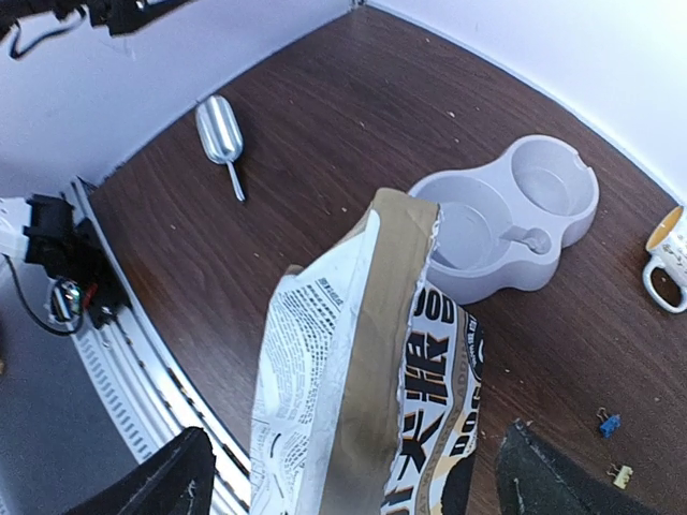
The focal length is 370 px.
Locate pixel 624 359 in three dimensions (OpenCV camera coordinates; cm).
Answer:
(34.7, 13.2, 35.5)

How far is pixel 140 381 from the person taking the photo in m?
0.392

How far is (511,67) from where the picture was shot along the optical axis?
571 mm

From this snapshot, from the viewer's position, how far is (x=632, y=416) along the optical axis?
324 mm

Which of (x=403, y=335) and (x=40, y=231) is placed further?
(x=40, y=231)

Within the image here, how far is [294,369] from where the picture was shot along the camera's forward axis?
23.7 centimetres

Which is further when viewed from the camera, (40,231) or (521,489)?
(40,231)

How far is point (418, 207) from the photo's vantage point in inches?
7.03

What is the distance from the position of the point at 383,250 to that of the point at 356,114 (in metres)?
0.429

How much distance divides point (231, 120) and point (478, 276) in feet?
1.295

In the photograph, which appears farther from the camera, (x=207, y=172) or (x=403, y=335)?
(x=207, y=172)

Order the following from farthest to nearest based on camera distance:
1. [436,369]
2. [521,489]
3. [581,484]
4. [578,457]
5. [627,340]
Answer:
[627,340] → [578,457] → [436,369] → [521,489] → [581,484]

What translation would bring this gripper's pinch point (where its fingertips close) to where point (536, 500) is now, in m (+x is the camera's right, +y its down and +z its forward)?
(0.046, 0.008, -0.022)

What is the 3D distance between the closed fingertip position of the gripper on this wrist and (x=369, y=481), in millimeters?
57

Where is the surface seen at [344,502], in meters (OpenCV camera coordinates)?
(-0.002, 0.100, 0.123)

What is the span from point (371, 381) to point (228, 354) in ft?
1.004

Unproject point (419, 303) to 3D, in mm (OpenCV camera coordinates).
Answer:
(41, 28, 208)

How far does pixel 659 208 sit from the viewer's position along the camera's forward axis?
1.419ft

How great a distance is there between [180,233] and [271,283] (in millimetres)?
162

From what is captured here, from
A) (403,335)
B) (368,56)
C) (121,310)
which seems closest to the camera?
(403,335)

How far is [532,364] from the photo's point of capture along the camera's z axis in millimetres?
370

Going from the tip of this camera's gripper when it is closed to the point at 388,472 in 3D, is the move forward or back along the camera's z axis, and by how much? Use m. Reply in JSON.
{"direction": "forward", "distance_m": 0.047}

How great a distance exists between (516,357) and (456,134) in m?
0.326

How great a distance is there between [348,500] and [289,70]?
651mm

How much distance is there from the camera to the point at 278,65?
606 millimetres

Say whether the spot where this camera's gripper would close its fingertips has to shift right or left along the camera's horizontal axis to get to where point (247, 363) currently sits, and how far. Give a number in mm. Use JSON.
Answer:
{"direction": "left", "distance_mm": 119}

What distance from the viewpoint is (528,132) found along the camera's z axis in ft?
1.646
